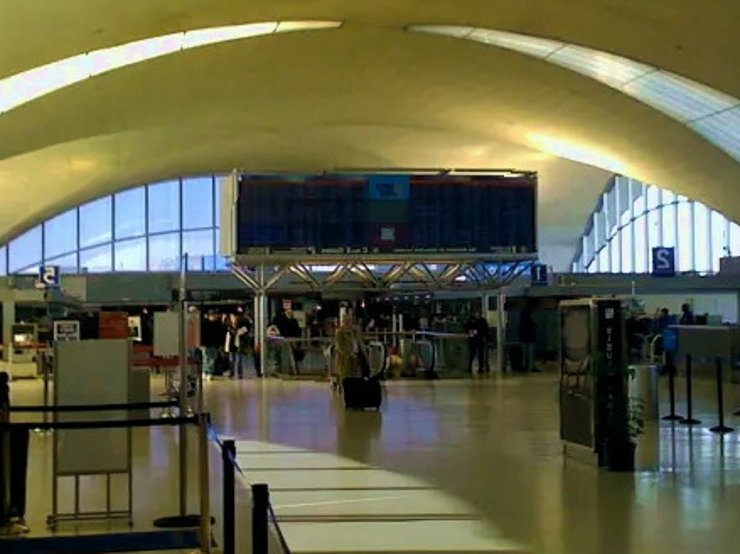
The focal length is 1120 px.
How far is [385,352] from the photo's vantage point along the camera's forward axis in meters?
23.6

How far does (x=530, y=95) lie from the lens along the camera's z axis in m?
37.7

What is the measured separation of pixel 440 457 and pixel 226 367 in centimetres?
1968

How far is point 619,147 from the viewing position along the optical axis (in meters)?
41.8

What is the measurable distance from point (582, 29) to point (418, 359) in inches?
364

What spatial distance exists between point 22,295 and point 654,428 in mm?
35694

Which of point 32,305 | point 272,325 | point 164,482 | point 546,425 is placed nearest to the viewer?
point 164,482

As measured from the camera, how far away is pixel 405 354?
91.8 ft

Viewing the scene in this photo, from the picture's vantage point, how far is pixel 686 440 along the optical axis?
525 inches

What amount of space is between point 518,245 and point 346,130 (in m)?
22.7

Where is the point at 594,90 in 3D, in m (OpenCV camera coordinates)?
(7.31, -6.10, 36.10)

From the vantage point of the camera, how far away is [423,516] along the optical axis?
8.47 m

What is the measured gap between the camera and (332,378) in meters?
24.2

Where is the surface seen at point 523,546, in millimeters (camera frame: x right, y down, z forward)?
(1005, 1766, 7287)

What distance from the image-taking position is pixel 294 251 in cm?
2519

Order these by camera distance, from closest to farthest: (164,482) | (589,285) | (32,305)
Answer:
(164,482), (589,285), (32,305)

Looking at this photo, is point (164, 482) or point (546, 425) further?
point (546, 425)

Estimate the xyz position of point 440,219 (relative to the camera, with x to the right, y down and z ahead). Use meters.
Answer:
(1.64, -1.32, 25.70)

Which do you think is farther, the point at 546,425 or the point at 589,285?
the point at 589,285

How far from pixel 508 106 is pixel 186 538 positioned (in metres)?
33.5

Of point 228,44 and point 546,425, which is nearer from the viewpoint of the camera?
point 546,425

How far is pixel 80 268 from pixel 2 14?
45128 millimetres

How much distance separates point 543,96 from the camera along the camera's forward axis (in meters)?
37.6
